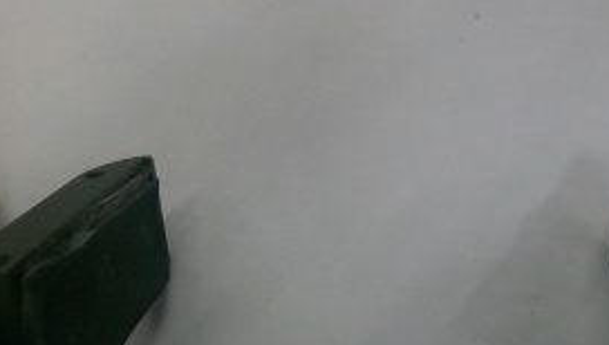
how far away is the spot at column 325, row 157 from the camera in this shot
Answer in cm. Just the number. 10.8
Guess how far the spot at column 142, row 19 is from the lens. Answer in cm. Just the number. 12.9
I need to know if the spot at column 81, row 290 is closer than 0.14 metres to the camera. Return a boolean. True
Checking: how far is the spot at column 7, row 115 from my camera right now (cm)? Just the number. 11.9
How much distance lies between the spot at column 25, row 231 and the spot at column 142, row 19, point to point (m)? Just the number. 0.080
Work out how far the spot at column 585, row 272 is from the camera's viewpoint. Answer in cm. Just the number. 9.2
